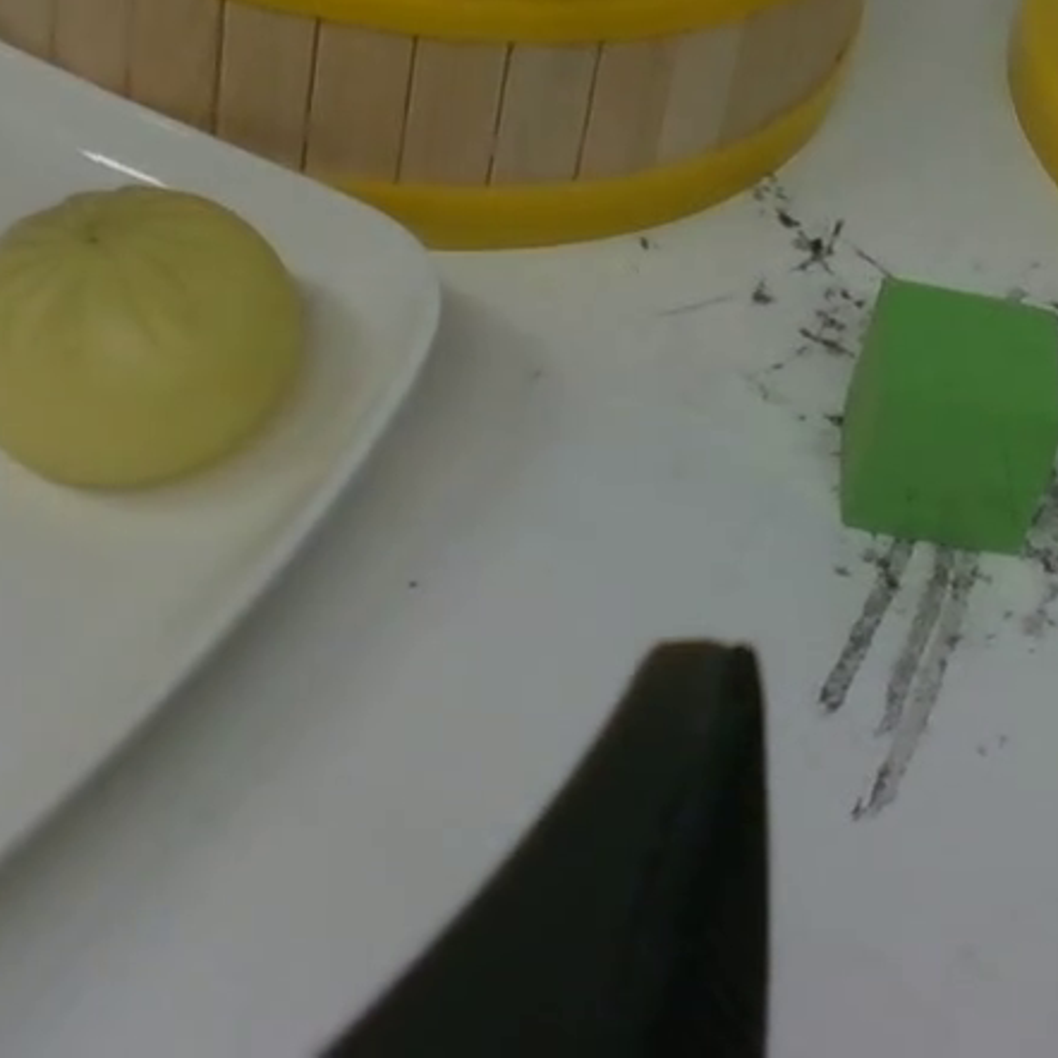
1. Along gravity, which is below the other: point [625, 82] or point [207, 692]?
point [207, 692]
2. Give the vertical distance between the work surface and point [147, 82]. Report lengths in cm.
approximately 2.3 centimeters
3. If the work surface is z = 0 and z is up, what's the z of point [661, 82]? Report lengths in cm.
approximately 3.7 centimeters
